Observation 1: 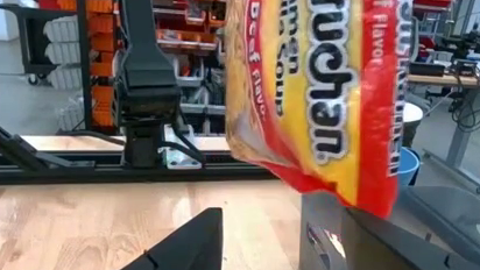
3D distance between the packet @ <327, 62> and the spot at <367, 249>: 5.9 centimetres.
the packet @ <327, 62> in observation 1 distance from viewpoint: 11.8 centimetres.
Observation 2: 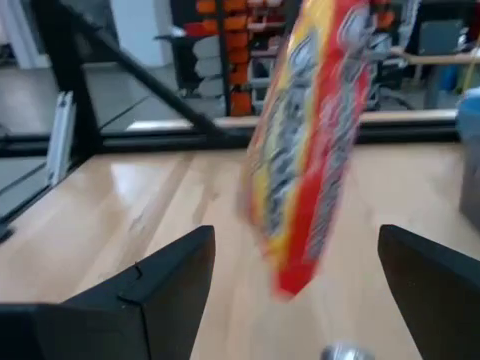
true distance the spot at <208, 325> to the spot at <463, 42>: 233.1 centimetres.
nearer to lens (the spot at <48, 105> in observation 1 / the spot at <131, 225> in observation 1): The spot at <131, 225> in observation 1.
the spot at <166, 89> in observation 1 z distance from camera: 50.9 centimetres.
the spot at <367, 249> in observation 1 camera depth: 8.6 centimetres.
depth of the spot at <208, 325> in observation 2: 24.3 centimetres.
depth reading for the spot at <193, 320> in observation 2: 8.6 centimetres.
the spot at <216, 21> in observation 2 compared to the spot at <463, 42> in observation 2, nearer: The spot at <463, 42> in observation 2.
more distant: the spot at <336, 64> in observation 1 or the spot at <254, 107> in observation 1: The spot at <254, 107> in observation 1.
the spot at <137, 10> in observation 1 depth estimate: 51.7 centimetres.
